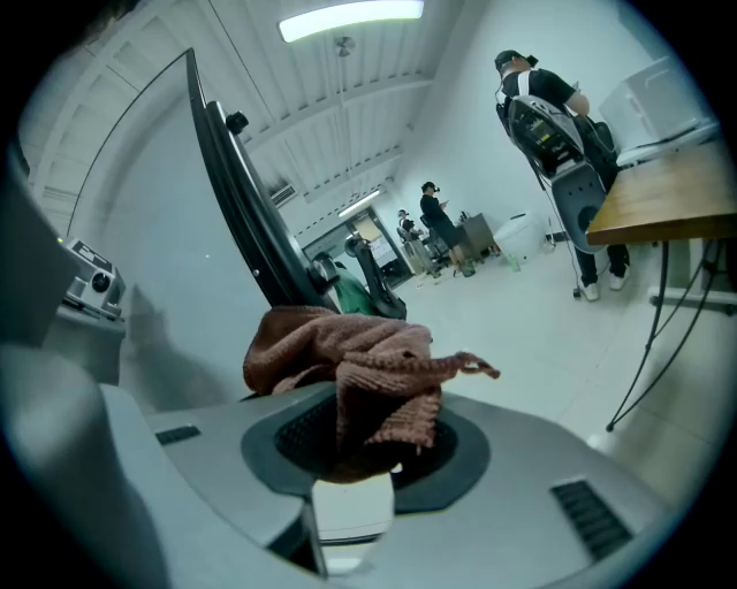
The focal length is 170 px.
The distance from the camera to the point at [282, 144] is 1.71 metres.
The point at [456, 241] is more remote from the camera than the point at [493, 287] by 0.86 metres.
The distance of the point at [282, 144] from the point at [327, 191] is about 1.49 metres.
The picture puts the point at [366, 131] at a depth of 2.25 metres.
